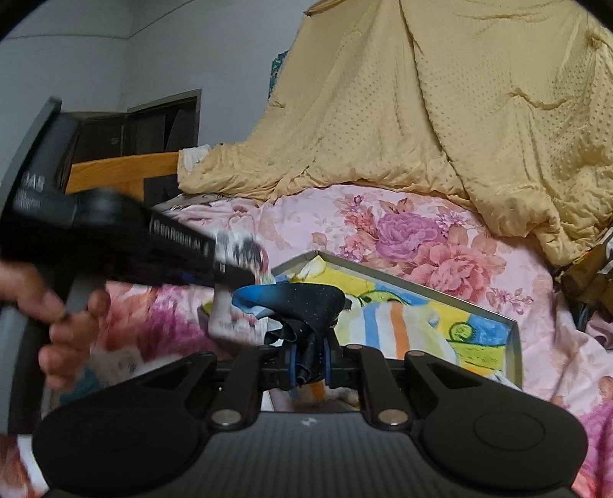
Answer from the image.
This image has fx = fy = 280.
| farther from lens, the spot at x=430, y=271 or the dark blue dotted cloth at x=303, y=303 | The spot at x=430, y=271 |
| Distance (the spot at x=116, y=67, the dark blue dotted cloth at x=303, y=303) | 2.692 m |
| the spot at x=475, y=138 vs the spot at x=80, y=214 nearer | The spot at x=80, y=214 |
| line length the spot at x=80, y=214 to the spot at x=430, y=271 | 0.473 m |
| relative depth the spot at x=116, y=67 wrt the spot at x=263, y=356 | 1.410 m |
| farther-by the spot at x=221, y=95 vs the spot at x=395, y=159 | 0.655 m |
